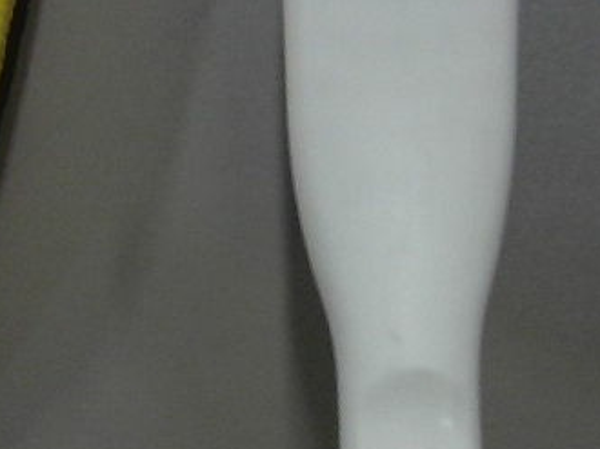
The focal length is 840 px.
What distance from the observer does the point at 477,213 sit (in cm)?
13.6

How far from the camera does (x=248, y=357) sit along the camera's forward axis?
22.7 centimetres

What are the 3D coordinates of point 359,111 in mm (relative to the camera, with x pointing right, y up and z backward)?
(10, 18, -135)

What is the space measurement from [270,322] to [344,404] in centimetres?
8.9

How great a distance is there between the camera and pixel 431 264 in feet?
0.44

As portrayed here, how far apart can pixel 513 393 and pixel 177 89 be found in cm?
11.9

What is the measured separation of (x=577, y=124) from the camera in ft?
0.66

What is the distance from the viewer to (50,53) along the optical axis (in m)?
0.24

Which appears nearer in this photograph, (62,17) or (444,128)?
(444,128)

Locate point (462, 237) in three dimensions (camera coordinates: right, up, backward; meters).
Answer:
(0.026, -0.002, -0.135)

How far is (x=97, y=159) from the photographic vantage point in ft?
0.78

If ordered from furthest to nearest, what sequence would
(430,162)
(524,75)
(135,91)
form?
(135,91) → (524,75) → (430,162)

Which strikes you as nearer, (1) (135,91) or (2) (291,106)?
(2) (291,106)

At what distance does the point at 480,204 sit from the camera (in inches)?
5.36

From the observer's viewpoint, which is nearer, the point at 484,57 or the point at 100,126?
the point at 484,57

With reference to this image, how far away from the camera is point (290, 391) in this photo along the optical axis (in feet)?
0.74

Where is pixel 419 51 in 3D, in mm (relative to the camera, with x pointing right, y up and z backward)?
(19, 28, -133)

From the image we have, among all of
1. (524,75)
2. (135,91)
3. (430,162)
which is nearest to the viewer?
(430,162)

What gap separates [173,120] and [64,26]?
0.138ft

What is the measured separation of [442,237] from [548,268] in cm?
8.2

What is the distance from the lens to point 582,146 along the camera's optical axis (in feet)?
0.66

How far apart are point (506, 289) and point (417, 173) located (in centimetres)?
8.5

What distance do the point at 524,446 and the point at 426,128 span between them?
0.11 metres
